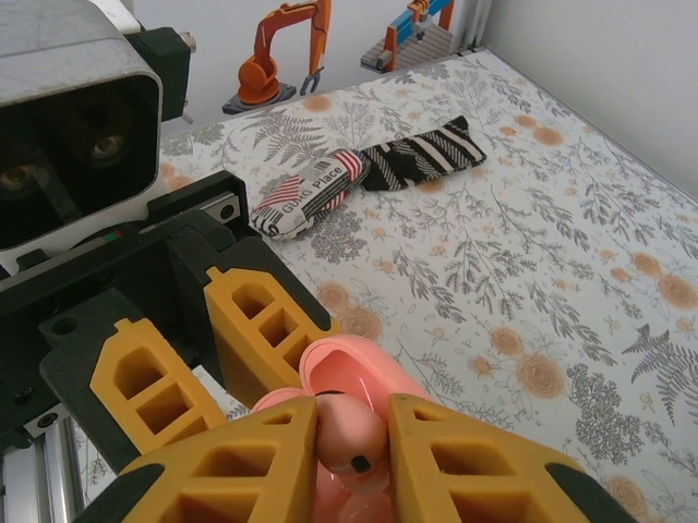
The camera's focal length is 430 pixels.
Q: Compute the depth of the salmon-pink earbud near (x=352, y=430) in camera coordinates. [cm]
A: 8.4
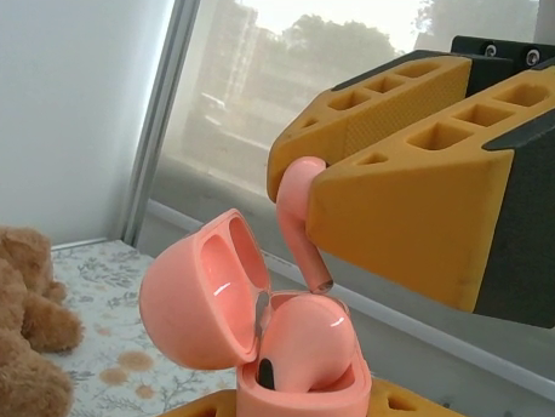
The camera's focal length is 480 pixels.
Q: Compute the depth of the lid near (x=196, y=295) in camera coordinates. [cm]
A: 6.6
